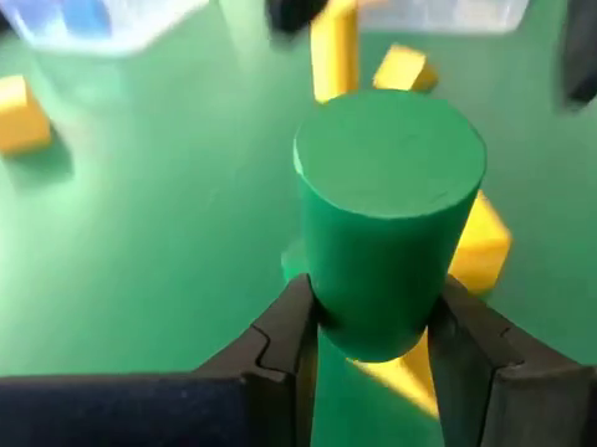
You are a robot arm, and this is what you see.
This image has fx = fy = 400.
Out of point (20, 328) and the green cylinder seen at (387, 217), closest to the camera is the green cylinder seen at (387, 217).
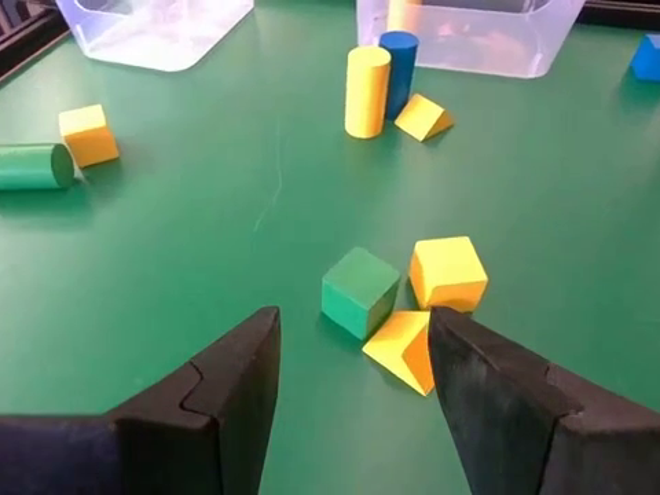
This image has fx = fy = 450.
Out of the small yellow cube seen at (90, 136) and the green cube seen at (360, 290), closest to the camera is the green cube.
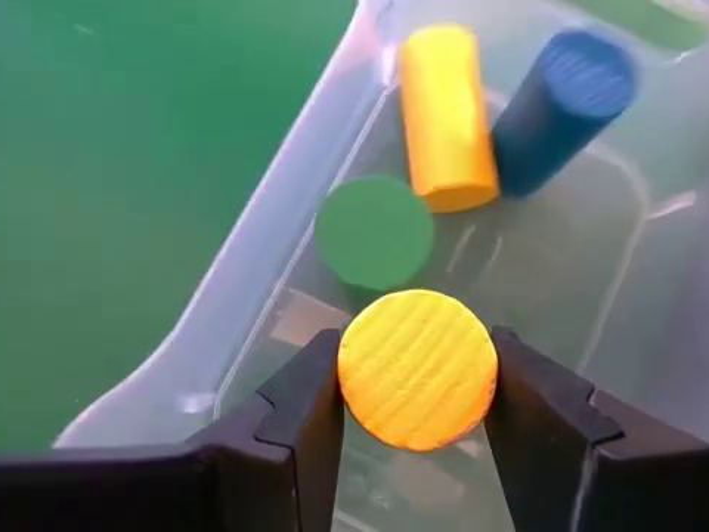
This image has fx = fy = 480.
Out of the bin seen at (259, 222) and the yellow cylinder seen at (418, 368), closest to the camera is the yellow cylinder.
